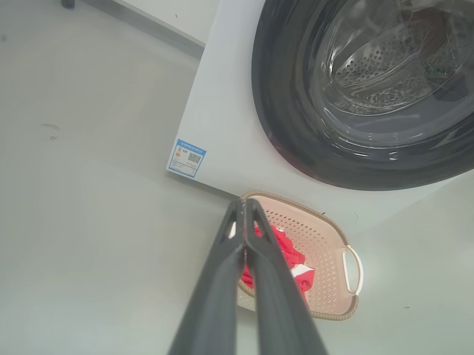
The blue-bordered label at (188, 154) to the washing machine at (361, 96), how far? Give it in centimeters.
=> ~39.0 centimetres
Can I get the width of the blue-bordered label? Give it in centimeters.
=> About 6.9 centimetres across.
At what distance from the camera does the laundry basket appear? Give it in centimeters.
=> Somewhere near 64.3 centimetres.
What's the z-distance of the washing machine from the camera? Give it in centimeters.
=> It's about 44.9 centimetres away.
